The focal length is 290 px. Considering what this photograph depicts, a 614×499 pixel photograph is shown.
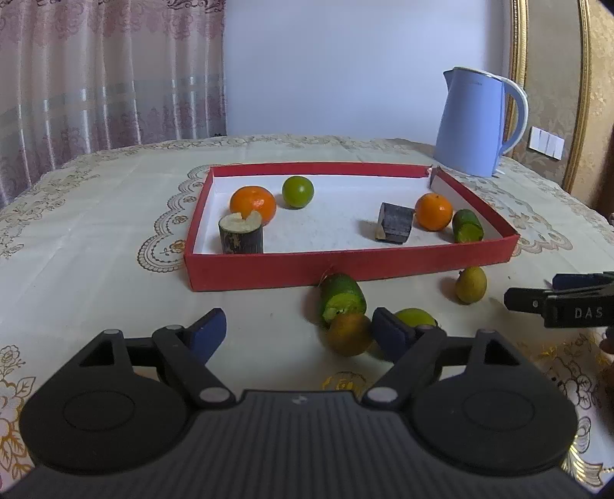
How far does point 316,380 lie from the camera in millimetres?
141

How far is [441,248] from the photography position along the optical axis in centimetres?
20.7

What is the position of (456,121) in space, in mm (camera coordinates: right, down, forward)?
(319, -250, 487)

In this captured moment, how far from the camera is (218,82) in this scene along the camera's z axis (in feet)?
3.700

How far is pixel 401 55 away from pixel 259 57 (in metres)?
0.589

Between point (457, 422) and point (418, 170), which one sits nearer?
point (457, 422)

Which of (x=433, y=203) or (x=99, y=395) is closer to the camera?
(x=99, y=395)

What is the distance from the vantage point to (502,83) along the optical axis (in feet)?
1.333

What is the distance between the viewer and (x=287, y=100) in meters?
1.111

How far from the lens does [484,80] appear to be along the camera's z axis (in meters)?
0.410

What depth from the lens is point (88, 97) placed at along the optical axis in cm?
58.5

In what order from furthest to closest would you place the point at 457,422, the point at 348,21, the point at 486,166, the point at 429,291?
the point at 348,21
the point at 486,166
the point at 429,291
the point at 457,422

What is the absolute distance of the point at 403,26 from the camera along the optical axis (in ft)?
2.674

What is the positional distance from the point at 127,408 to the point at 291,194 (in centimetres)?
26.1

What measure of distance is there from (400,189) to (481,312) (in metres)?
0.224

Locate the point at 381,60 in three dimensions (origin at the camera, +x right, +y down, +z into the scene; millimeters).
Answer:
(315, -718, 922)

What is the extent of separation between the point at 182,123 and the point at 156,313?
111.7 cm
